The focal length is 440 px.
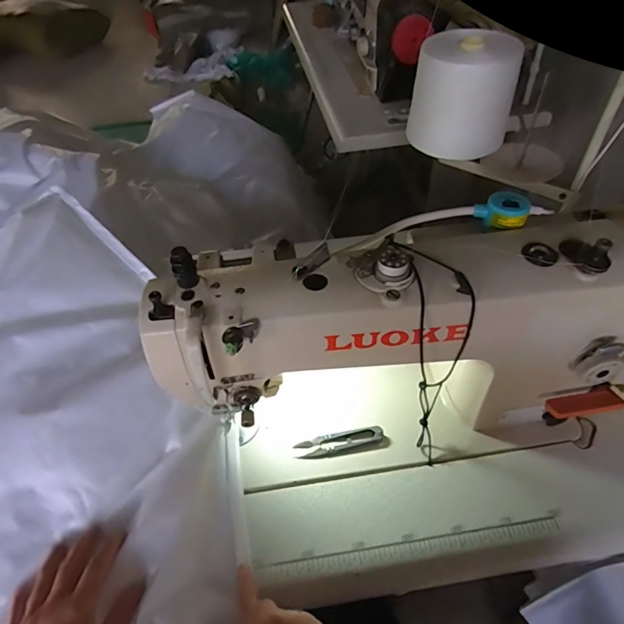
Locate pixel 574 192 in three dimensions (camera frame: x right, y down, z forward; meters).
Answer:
(0.430, -0.196, 0.716)

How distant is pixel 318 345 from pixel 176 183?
1214 millimetres

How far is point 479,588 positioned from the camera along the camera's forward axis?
1017 millimetres

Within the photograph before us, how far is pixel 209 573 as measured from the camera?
41.7cm

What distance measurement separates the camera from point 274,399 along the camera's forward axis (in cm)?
54.1

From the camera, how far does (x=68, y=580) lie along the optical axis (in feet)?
1.27

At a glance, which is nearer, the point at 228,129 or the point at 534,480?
the point at 534,480

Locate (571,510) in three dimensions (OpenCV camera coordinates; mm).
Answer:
(269, 205, 453)

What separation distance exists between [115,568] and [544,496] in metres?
0.43

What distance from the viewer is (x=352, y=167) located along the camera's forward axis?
7.224 ft

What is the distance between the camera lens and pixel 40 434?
0.48 m

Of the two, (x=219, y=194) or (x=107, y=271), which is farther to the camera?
(x=219, y=194)

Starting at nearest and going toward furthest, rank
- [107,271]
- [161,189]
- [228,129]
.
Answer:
[107,271], [161,189], [228,129]

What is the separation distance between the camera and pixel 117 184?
1.25 m

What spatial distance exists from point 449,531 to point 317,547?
13.5 centimetres

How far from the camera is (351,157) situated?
218.5 cm

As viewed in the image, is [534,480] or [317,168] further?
[317,168]

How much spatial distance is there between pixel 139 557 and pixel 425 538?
0.920 feet

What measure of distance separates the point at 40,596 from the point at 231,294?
313 millimetres

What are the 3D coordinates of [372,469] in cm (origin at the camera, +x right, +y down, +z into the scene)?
(6.8, 17.6, 48.9)

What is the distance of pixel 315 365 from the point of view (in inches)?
15.27

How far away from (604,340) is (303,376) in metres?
0.32

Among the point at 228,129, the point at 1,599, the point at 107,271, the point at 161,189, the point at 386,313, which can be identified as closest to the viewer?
the point at 386,313
